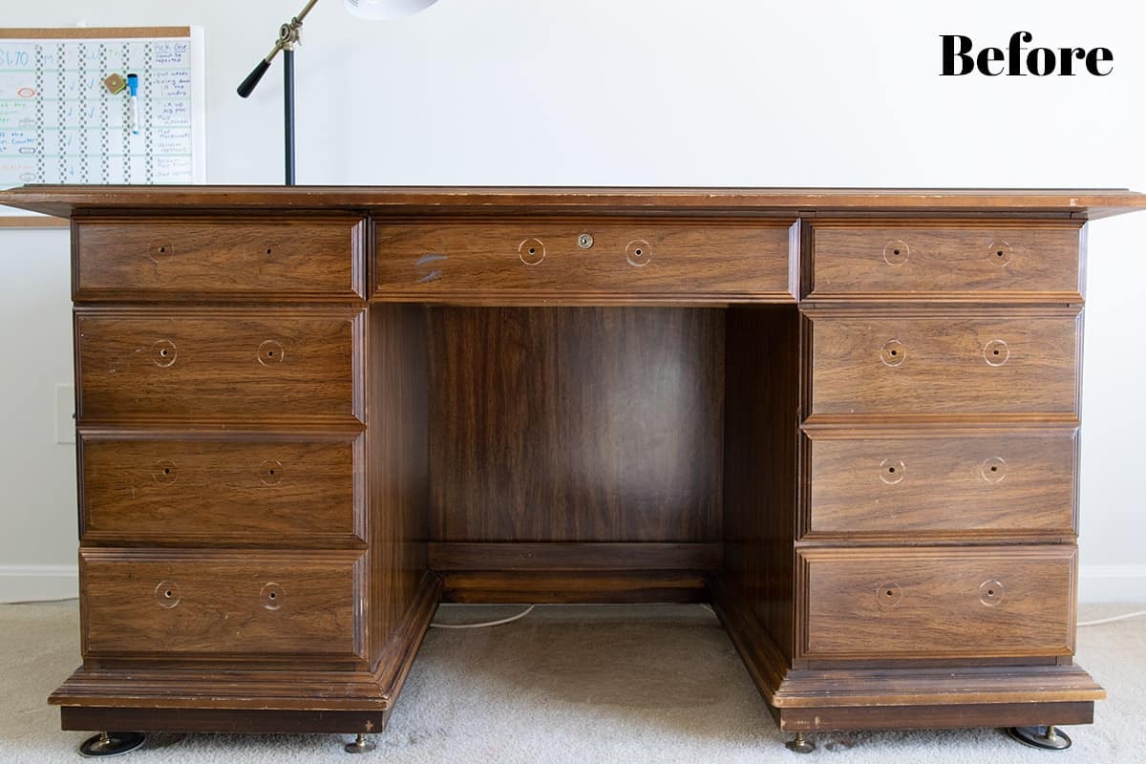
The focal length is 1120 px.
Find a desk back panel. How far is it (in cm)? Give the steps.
Position in the image: (575, 424)
Opposite edges: (431, 424), (722, 424)
Size in the image = 722 - 431 = 291 px
True size ≈ 51.9 cm
Distance = focal length · true size / size in the image = 1120 · 51.9 / 291 = 199.8 cm
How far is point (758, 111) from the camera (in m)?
2.037
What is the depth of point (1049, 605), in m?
1.555
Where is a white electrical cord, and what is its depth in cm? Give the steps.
Position in the image: (485, 622)
Opposite edges: (431, 626), (535, 606)
Size in the image = √((535 - 431)² + (626 - 606)²) = 106 px
True size ≈ 19.0 cm
Distance = focal length · true size / size in the image = 1120 · 19.0 / 106 = 200.8 cm
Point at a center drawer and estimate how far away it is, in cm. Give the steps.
Position in the image: (584, 260)
Opposite edges: (378, 260), (795, 260)
Size in the image = 795 - 378 = 417 px
True size ≈ 56.8 cm
Distance = focal length · true size / size in the image = 1120 · 56.8 / 417 = 152.6 cm
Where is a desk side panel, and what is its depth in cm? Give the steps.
Position in the image: (394, 466)
Opposite edges: (391, 652), (397, 305)
Size in the image = √((397 - 391)² + (652 - 305)²) = 347 px
True size ≈ 52.6 cm
Distance = focal length · true size / size in the image = 1120 · 52.6 / 347 = 169.8 cm
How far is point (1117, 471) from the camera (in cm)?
209.3
